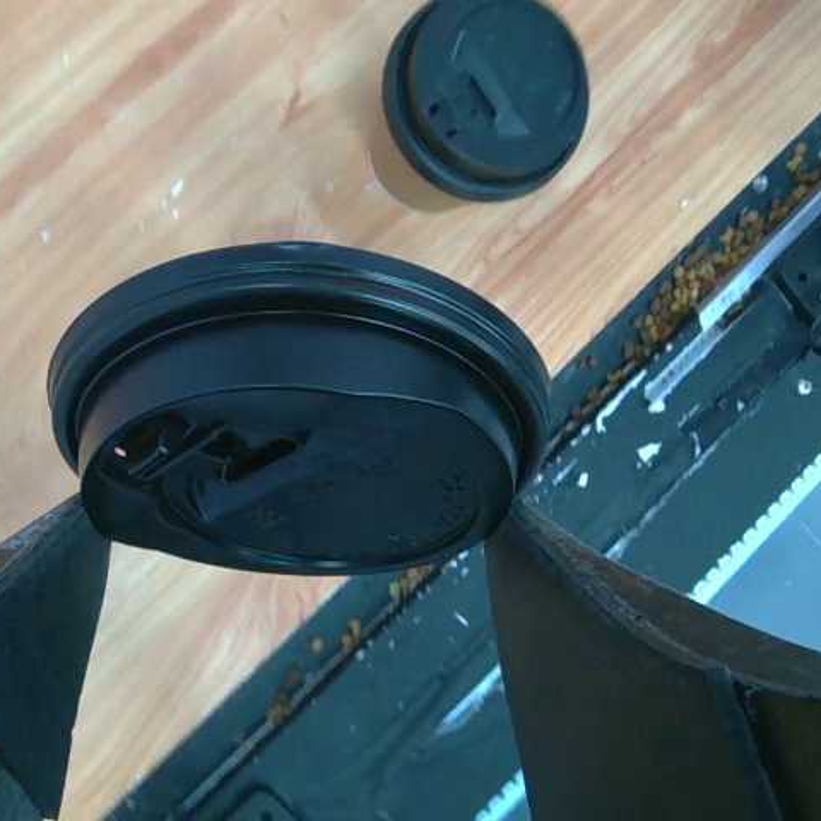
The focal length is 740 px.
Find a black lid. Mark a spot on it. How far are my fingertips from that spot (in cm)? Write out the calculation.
Where the fingertips would meet: pixel (298, 504), depth ≈ 14.9 cm
Black lid: pixel (486, 81), depth ≈ 30.1 cm
Forward = object depth - fingertip depth = 30.1 - 14.9 = 15.2 cm
Right of the fingertips ≈ 7.5 cm
Down from the fingertips ≈ -15.5 cm
Straight-line distance = √(forward² + right² + down²) = √(15.2² + 7.5² + (-15.5)²) = 23.0 cm
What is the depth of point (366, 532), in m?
0.14
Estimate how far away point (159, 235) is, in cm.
37.8
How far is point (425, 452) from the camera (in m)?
0.12
